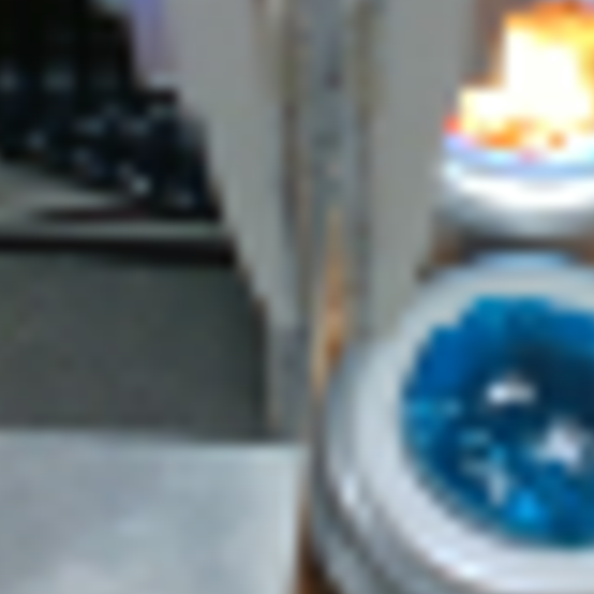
Find the depth of the point at (334,37). About 1.19 metres.
camera to the point at (200,200) distance pls About 1.83 metres from the camera.
What's the camera-distance offset of the point at (215,289) beyond the point at (126,542)? I'd say 1.12 metres.
Is it the point at (200,259) or the point at (467,259) that's closer to the camera? I'd say the point at (467,259).
Need depth of the point at (111,111) from the camera. Around 1.79 metres.
What is the distance between the point at (334,37) and the point at (215,289), measured point to point? Straight line: 0.72 metres.
